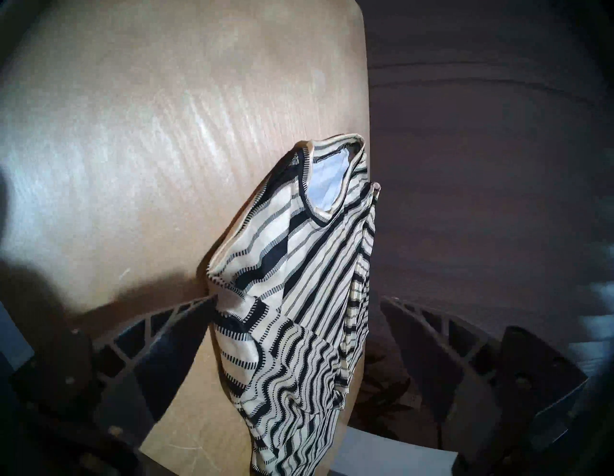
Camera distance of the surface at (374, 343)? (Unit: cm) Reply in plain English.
Maybe 148 cm.

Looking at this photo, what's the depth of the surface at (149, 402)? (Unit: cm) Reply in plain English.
About 6 cm.

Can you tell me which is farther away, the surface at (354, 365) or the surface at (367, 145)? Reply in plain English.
The surface at (354, 365) is farther.

